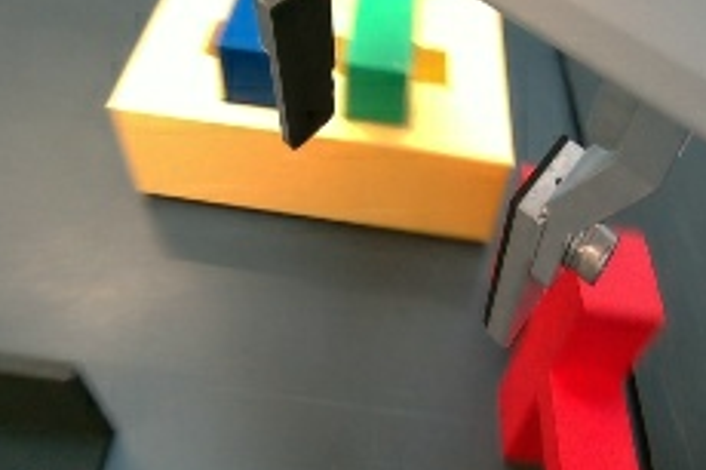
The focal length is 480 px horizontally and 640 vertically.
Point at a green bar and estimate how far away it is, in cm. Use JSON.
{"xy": [382, 44], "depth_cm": 26.7}
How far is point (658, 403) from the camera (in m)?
0.25
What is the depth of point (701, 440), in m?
0.23
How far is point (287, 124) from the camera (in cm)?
16.7
